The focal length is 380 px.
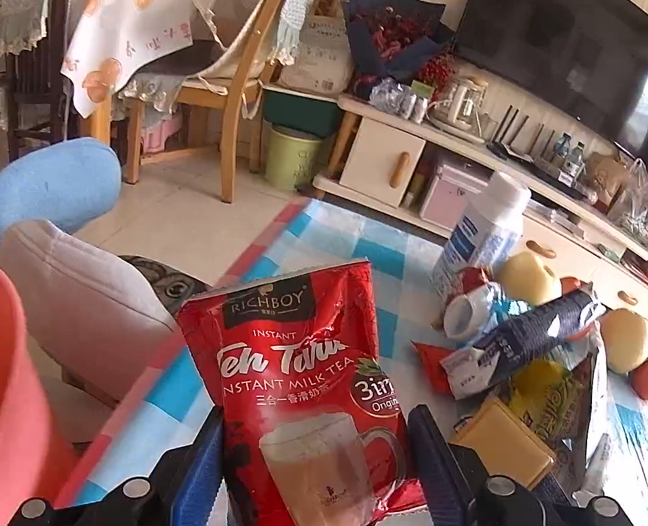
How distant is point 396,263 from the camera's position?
1.297 ft

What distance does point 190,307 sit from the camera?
0.412 ft

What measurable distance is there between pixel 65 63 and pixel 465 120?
1.359 meters

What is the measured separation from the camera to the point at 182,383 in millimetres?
202

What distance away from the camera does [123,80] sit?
3.167 ft

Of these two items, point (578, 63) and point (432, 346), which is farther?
point (578, 63)

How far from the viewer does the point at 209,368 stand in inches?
4.54

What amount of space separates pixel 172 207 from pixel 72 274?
1093mm

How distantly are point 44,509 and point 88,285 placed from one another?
0.772 feet

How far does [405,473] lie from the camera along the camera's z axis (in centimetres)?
9.6

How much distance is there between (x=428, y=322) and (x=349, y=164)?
115.7 centimetres

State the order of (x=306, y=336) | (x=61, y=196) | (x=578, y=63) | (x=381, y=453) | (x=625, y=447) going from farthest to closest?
(x=578, y=63), (x=61, y=196), (x=625, y=447), (x=306, y=336), (x=381, y=453)

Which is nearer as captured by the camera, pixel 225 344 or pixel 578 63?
pixel 225 344

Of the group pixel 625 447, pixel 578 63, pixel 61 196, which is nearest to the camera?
pixel 625 447

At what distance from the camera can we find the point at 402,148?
1.311 metres

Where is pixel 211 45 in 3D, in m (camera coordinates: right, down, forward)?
(-0.393, -0.797, 1.143)

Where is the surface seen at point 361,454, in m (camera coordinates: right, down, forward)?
(0.011, 0.054, 0.096)

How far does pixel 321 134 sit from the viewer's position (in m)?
1.432

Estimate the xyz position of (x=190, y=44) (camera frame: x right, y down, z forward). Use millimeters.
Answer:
(-431, -746, 1040)

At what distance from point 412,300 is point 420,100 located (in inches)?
43.44

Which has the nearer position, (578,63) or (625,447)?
(625,447)

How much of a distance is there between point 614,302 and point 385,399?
1.788 m

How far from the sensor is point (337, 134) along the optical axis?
1427 mm
